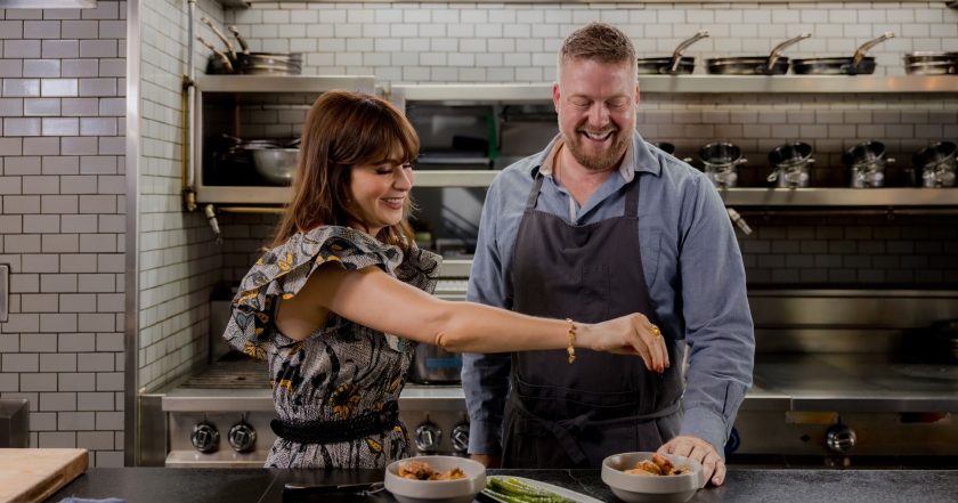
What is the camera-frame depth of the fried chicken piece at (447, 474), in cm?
178.1
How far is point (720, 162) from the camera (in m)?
4.168
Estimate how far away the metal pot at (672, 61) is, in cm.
400.4
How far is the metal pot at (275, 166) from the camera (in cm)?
394.1
